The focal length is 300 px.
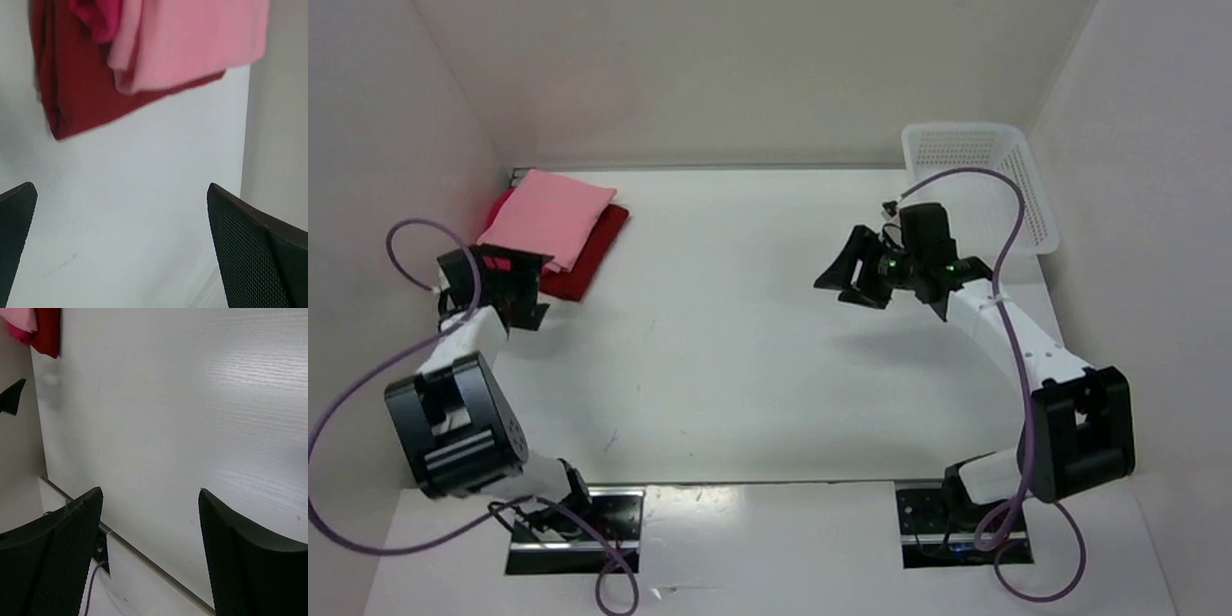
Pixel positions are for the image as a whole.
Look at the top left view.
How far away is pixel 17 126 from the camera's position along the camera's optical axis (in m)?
0.203

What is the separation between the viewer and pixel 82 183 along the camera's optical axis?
0.278m

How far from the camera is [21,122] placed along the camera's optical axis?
0.205 meters

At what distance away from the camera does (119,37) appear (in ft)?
0.582

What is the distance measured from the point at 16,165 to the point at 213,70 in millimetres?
176

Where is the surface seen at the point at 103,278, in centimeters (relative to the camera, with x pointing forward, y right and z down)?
(37.3, -6.4, 15.9)

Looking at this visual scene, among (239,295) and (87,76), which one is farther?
(87,76)

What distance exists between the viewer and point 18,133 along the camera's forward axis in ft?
0.676

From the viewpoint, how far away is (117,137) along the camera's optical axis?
0.293m

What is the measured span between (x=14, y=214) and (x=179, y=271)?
529 mm

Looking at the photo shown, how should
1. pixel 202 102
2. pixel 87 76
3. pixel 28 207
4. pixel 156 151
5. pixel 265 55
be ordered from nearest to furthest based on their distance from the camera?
pixel 28 207
pixel 87 76
pixel 156 151
pixel 202 102
pixel 265 55

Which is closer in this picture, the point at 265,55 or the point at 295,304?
the point at 295,304

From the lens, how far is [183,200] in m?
0.480

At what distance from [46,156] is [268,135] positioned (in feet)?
1.625

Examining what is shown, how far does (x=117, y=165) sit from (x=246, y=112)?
13.61 inches

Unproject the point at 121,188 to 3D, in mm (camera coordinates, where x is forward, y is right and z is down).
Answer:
(331, -37, 39)

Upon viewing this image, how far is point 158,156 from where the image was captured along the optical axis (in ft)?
1.213

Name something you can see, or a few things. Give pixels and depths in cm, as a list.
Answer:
- salmon shirt (192, 24): 20.4 cm
- dark red shirt (78, 83): 19.6 cm
